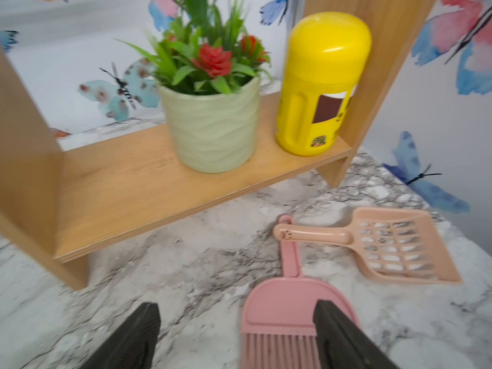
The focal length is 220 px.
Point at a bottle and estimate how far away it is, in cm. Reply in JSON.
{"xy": [330, 36], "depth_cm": 18.5}
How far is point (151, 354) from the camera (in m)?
0.088
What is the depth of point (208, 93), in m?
0.185
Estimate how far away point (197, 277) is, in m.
0.259
